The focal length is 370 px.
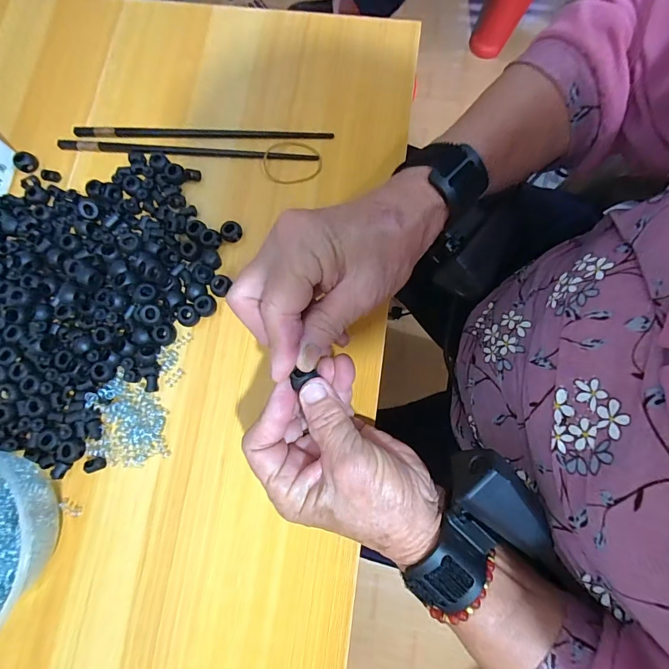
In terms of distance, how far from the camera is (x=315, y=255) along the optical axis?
194 mm

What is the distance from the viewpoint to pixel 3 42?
1.204ft

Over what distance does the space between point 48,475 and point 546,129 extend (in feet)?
1.408

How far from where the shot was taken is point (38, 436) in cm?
28.4

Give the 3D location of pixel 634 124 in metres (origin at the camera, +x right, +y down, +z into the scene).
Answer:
(0.198, -0.139, 0.246)

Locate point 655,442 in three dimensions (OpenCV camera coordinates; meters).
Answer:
(0.164, 0.055, 0.190)

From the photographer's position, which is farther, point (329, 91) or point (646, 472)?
point (329, 91)

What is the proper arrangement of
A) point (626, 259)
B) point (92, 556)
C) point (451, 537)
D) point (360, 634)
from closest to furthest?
point (451, 537)
point (626, 259)
point (92, 556)
point (360, 634)

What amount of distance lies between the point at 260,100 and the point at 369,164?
118 millimetres

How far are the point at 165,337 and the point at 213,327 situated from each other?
0.123 ft

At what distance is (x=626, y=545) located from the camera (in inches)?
7.54

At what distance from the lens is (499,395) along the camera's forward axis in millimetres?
309

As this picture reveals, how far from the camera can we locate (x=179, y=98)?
346 millimetres

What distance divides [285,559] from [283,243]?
0.223m

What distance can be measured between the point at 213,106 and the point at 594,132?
1.019 feet

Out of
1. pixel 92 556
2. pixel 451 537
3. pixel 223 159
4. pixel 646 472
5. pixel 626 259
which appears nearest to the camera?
pixel 646 472

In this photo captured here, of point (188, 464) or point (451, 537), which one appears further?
point (188, 464)

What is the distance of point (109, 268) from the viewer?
0.304m

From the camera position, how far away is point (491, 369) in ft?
1.052

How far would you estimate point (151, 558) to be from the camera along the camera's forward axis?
276 mm

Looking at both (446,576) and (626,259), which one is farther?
(626,259)

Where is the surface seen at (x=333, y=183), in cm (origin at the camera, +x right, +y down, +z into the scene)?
(-0.1, -13.5, 33.3)
